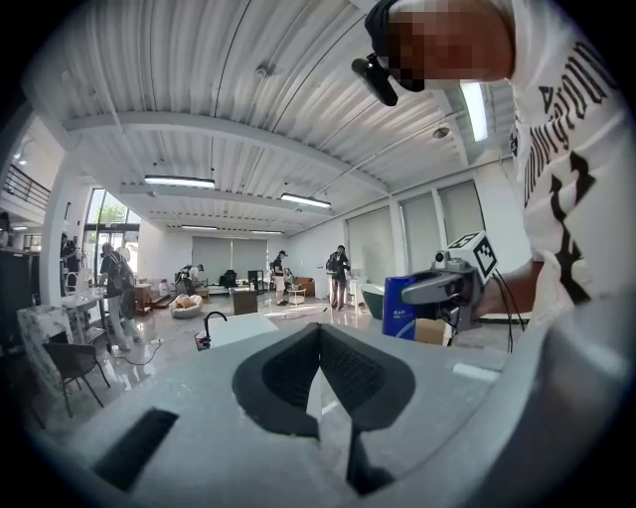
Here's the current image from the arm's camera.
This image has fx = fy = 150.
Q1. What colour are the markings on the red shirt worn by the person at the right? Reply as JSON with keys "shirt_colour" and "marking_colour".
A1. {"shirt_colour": "white, not red", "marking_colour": "black"}

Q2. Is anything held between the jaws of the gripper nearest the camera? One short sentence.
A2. No, there's nothing visible between its dark jaws.

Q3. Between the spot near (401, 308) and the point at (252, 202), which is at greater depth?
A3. point at (252, 202)

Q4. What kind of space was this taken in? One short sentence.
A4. It's a large, bright indoor room with a corrugated ceiling, strip lights and a shiny floor.

